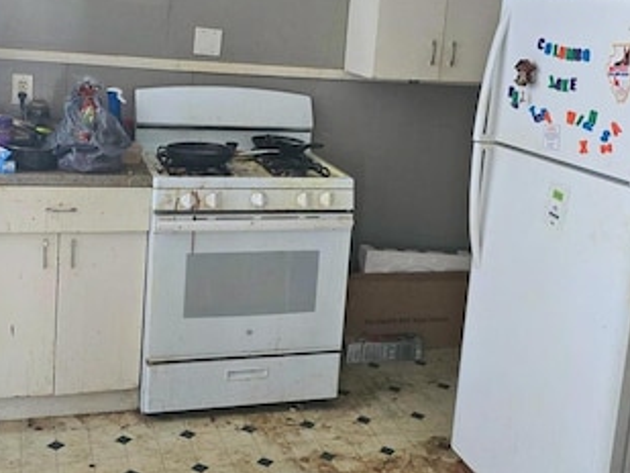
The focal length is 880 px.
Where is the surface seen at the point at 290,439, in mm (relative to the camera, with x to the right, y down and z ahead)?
(-87, 723, 3193)

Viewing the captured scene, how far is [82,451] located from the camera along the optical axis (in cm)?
301

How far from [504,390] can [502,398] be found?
0.03m

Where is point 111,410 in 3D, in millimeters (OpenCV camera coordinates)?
(-753, 640, 3286)

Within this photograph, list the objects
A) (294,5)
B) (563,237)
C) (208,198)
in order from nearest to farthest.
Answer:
(563,237)
(208,198)
(294,5)

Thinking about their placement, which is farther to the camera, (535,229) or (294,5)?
(294,5)

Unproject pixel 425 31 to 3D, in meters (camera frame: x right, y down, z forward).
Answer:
(0.45, -0.84, 3.54)

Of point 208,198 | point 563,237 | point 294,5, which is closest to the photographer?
point 563,237

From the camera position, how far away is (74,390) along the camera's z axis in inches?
125

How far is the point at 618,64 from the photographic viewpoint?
2.26 meters

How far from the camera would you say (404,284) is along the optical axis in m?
3.93

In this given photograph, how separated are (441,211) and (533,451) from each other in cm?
170

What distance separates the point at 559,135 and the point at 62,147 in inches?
66.5

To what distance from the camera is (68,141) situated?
310 cm

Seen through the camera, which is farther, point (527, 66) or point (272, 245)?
point (272, 245)

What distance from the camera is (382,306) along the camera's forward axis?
12.9 ft

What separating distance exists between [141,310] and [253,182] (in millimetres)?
615

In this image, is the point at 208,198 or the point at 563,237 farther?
the point at 208,198

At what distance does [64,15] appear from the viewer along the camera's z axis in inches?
133

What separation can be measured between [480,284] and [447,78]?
1.08 metres

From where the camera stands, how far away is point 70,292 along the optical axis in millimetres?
3086

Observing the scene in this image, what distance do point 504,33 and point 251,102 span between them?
128cm

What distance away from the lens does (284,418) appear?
3.34 metres
